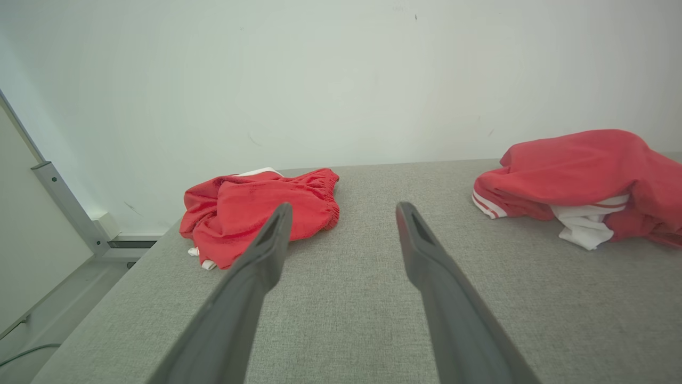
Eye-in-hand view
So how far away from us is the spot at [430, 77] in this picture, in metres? It's roughly 0.560 m from the lens.
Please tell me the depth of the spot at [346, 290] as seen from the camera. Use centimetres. It's 24.7 cm away.
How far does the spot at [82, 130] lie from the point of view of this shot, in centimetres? About 70.2 cm.
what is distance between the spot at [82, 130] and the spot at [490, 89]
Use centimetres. They're about 108.2 cm apart.
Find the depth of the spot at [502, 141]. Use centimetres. That's 61.4 cm.
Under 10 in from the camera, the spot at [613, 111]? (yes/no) No.
